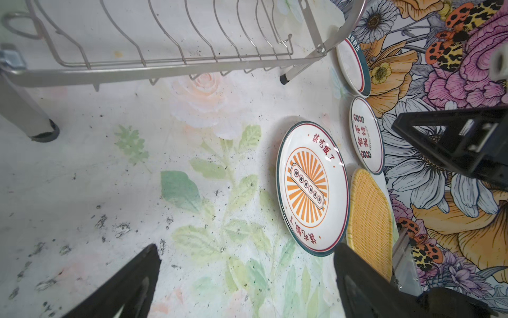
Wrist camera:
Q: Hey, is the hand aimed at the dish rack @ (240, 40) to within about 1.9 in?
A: No.
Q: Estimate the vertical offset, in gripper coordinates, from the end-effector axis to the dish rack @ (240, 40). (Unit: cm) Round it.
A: The gripper should go 11 cm up.
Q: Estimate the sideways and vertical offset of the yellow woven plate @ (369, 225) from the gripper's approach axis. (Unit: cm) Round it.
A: You'd move 26 cm right and 22 cm down.
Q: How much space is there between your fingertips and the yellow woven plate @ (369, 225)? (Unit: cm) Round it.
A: roughly 41 cm
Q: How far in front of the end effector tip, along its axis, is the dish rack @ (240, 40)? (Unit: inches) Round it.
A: I'd say 10 in.
